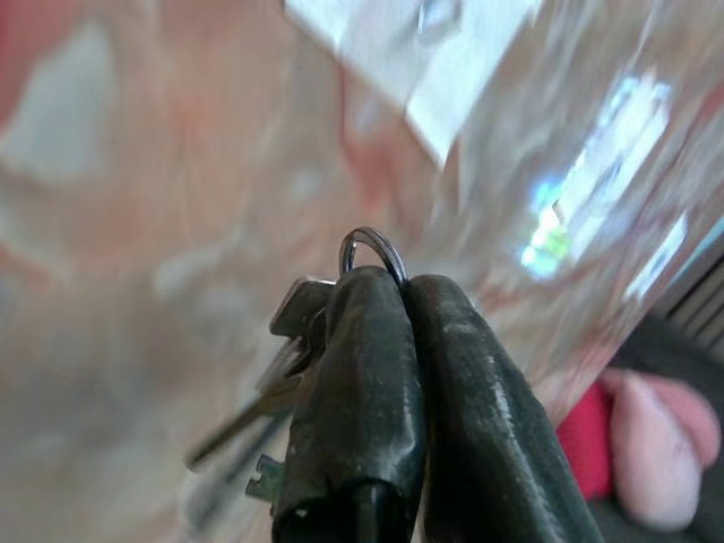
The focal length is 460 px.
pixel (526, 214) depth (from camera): 25.8 cm
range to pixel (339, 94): 13.9 cm
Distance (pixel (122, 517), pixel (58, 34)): 16.7 cm
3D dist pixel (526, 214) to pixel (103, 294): 21.5 cm
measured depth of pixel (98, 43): 9.6 cm
